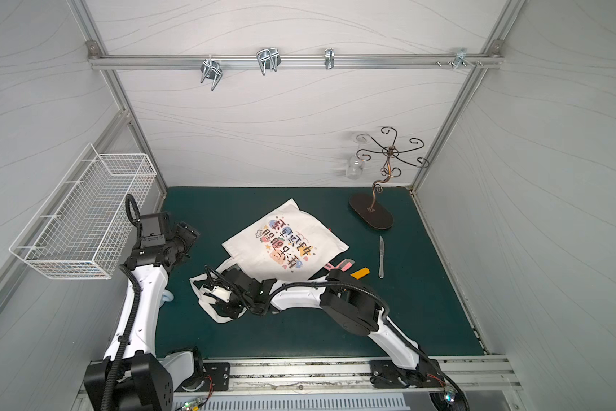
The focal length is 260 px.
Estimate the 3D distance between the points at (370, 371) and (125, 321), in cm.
67.5
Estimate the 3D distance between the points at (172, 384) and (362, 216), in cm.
89.1
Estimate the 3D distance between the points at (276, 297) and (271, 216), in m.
0.496
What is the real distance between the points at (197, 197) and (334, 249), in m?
0.655
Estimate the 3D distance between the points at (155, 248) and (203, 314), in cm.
40.4
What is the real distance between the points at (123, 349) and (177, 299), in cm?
49.9
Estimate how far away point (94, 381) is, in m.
0.374
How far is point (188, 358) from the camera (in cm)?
63.5
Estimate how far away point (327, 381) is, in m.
0.747
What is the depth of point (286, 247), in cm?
101.1
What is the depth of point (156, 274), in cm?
51.5
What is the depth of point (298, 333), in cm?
83.8
